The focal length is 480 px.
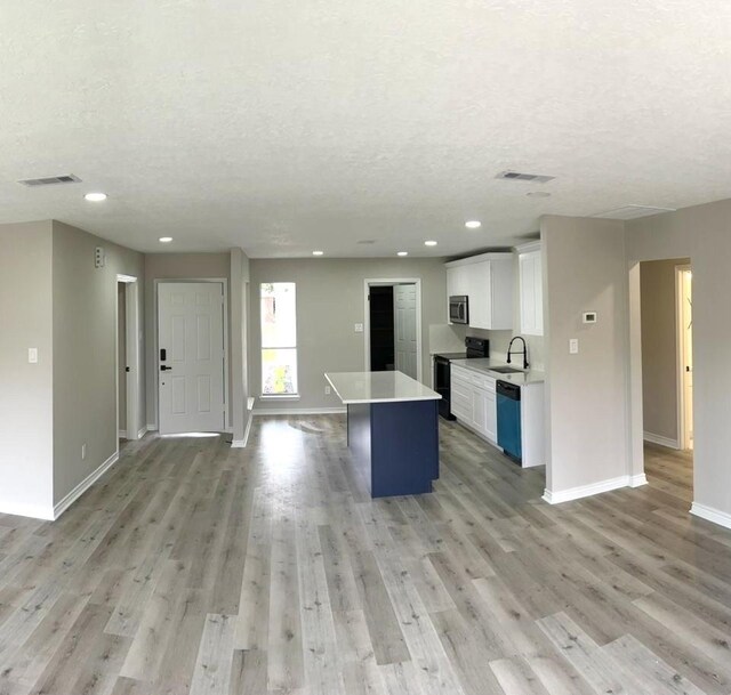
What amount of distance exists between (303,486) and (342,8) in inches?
150

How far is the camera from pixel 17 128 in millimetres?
1960

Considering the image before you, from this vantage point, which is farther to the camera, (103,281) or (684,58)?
(103,281)

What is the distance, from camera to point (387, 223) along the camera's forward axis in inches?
166

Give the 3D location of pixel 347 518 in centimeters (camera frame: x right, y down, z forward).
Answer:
(-14, 131, 367)

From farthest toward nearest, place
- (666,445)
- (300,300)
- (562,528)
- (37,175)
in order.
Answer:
(300,300), (666,445), (562,528), (37,175)

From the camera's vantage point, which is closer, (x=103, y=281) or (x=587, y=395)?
(x=587, y=395)

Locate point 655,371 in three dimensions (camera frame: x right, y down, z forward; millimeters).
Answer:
(3288, 272, 5457)

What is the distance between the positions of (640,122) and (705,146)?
0.57 meters

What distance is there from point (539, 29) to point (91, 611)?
3212mm

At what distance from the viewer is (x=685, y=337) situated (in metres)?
5.21

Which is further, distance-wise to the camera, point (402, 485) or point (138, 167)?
point (402, 485)

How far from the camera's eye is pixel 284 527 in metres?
3.52

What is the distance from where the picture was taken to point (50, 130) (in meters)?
2.00

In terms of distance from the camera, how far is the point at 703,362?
3613 millimetres

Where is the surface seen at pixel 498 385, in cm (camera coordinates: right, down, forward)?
(141, 40, 509)

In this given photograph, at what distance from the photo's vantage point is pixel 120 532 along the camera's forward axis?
3.46 metres

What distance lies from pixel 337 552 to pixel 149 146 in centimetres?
258

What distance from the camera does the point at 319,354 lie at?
24.0 ft

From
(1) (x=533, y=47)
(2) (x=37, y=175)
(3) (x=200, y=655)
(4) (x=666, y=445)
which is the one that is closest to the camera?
(1) (x=533, y=47)

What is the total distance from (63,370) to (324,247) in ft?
9.92

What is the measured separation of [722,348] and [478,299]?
10.3 feet

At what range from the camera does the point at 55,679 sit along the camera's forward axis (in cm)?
205
